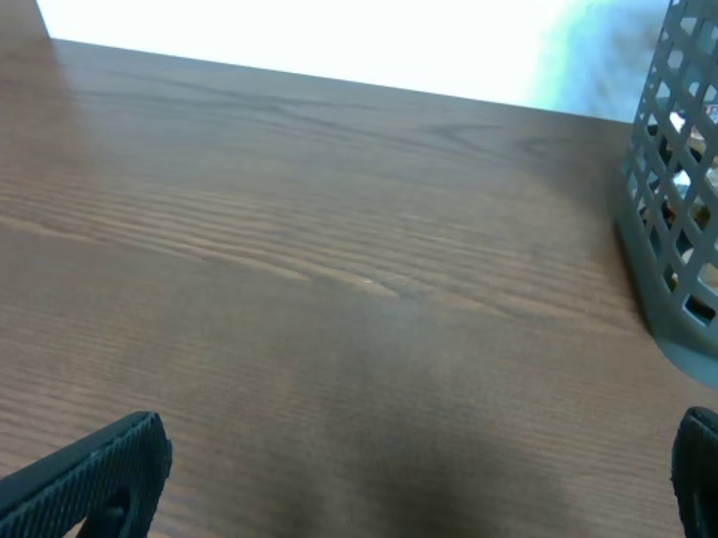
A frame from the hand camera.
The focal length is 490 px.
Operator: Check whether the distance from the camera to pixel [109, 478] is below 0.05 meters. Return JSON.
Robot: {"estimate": false}
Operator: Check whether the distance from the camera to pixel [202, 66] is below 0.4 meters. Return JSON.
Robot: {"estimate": false}
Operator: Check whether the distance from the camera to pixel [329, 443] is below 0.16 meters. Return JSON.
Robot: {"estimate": false}
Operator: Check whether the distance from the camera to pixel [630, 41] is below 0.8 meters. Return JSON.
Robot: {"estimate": true}
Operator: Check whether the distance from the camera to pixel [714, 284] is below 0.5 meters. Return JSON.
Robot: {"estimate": true}
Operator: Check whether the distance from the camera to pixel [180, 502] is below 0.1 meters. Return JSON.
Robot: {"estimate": false}
